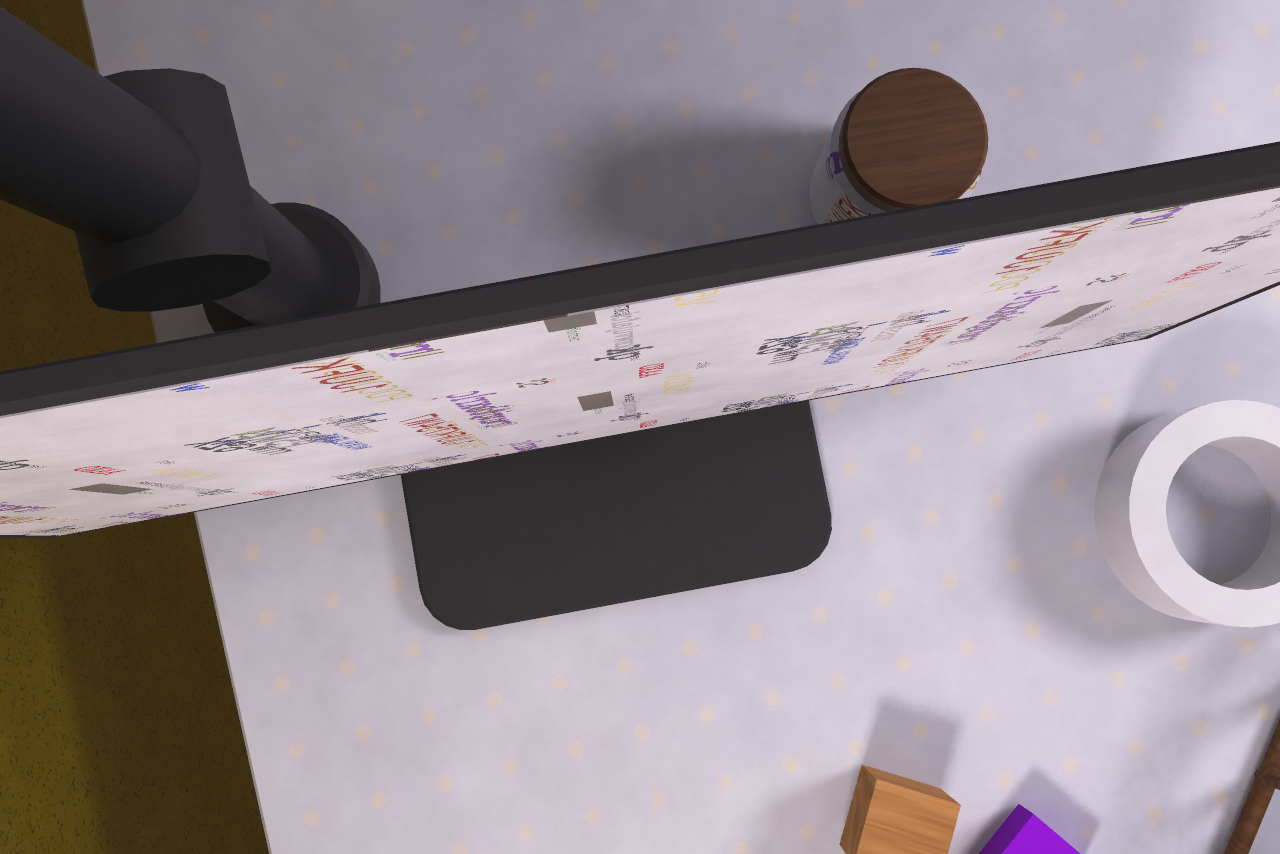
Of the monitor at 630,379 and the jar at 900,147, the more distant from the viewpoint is the jar.
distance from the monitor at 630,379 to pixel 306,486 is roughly 22.0cm
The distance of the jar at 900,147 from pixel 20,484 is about 39.8cm.
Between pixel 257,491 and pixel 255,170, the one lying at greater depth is pixel 255,170.
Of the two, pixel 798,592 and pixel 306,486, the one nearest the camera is pixel 306,486.
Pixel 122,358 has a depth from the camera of 26.7cm.
